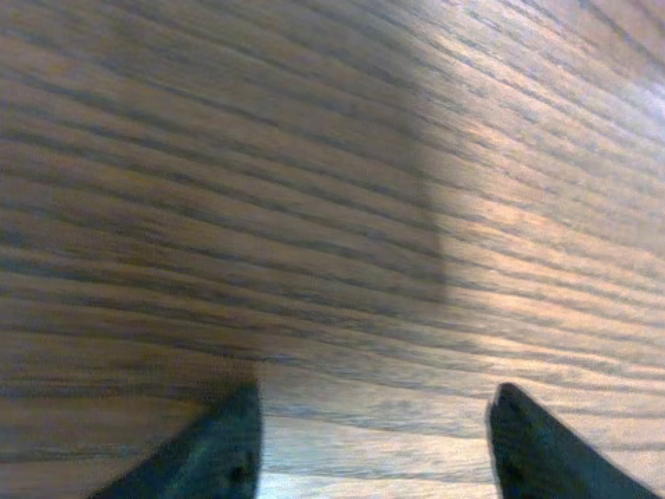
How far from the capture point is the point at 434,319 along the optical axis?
11.6 centimetres

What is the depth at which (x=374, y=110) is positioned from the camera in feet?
0.342

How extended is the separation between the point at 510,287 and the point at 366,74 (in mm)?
70

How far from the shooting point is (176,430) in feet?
0.308

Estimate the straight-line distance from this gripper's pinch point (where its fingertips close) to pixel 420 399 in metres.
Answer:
0.027

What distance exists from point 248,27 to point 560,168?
0.309 feet

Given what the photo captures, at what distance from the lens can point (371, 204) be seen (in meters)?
0.106

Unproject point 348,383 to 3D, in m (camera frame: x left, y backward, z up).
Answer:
(-0.004, -0.108, -0.032)

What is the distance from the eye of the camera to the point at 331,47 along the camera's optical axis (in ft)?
0.325

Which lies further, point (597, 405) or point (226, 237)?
point (597, 405)

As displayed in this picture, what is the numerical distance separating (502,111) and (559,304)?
0.061 m

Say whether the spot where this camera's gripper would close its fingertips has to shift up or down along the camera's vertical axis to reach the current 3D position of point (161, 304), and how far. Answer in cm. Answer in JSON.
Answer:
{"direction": "up", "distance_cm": 2.3}

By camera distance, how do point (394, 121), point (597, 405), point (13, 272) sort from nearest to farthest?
1. point (13, 272)
2. point (394, 121)
3. point (597, 405)

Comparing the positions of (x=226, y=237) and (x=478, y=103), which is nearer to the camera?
(x=226, y=237)

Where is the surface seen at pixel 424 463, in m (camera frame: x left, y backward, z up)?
(-0.025, -0.119, -0.057)

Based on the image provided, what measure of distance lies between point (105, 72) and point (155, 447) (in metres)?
0.072

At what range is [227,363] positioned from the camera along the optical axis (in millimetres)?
97

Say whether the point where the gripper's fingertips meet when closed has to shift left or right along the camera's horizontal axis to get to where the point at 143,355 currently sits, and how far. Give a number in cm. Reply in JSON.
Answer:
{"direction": "left", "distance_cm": 4.4}

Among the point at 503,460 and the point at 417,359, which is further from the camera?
the point at 417,359

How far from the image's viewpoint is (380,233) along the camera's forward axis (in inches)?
4.24

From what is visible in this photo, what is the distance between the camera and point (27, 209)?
8.1cm

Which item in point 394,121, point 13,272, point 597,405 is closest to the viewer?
point 13,272

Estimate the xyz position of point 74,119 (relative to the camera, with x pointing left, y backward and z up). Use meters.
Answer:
(0.045, -0.083, 0.023)

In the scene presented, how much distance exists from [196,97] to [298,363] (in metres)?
0.060

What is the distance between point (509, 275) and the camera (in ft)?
0.408

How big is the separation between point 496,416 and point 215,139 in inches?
3.15

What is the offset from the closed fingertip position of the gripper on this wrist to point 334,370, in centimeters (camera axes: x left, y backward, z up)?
(0.7, -1.1, 0.5)
